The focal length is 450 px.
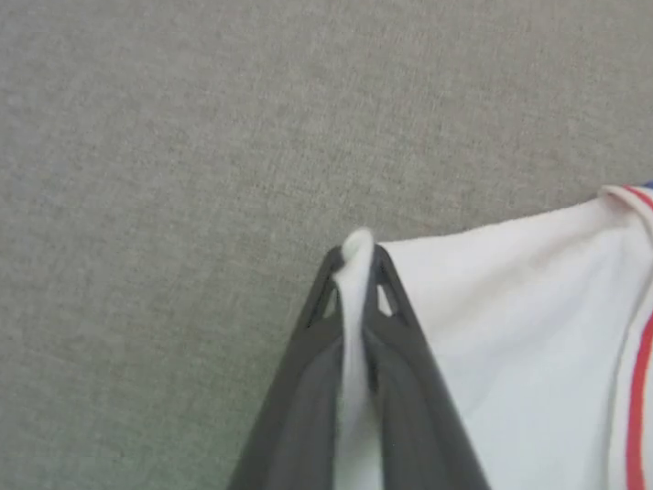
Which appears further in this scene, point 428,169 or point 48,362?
point 428,169

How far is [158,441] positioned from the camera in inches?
4.92

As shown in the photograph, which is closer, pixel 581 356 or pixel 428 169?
pixel 581 356

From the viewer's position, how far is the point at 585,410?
0.127m

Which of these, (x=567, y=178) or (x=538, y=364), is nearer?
(x=538, y=364)

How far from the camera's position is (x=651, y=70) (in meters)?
0.182

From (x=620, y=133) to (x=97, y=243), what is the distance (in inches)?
7.60

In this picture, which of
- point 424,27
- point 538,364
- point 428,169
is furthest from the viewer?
point 424,27

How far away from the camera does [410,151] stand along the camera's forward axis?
0.158m

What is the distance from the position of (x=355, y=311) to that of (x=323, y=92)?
10.8 cm

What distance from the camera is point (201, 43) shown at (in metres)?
0.171

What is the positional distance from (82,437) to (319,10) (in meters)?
0.172

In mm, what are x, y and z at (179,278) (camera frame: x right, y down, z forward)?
(-45, 10, 139)

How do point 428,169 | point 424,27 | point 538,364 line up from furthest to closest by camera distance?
point 424,27 > point 428,169 > point 538,364

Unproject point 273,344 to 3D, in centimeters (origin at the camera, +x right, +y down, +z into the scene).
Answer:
(-1.6, 2.9, 13.4)

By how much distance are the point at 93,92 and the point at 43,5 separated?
5.4 centimetres

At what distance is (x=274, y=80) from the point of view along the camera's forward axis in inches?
6.52

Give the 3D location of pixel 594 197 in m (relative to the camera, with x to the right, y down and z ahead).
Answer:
(0.096, -0.017, 0.155)

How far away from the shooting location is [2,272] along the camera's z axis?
0.452 feet

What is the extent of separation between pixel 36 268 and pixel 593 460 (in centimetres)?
17.4

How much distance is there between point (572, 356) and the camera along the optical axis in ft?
0.430

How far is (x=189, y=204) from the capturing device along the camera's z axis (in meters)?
0.147

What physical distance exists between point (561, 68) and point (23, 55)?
21.3 centimetres
